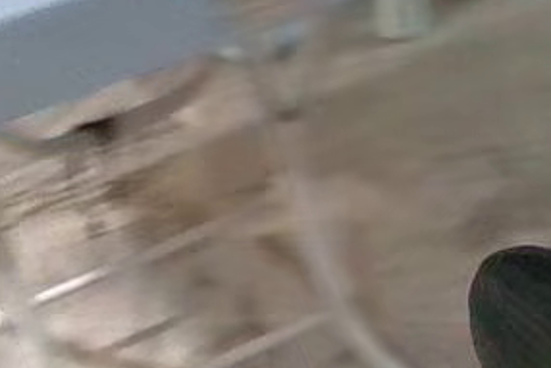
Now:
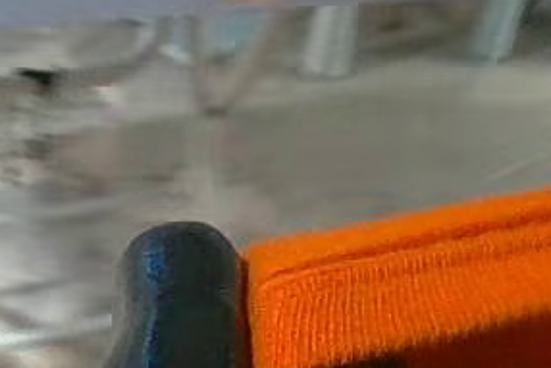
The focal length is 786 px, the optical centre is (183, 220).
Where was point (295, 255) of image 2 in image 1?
moved
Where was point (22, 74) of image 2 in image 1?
[78, 129]
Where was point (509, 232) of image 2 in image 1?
moved
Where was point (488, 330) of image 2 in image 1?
on the gripper
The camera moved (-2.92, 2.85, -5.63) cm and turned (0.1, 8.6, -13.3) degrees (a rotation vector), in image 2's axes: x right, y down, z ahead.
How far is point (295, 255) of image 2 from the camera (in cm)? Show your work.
Same point in image 1: it moved, so can't triangulate
Estimated depth ≈ 7.5 cm
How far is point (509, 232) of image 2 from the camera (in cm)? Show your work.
Same point in image 1: it moved, so can't triangulate
Estimated depth ≈ 7.3 cm
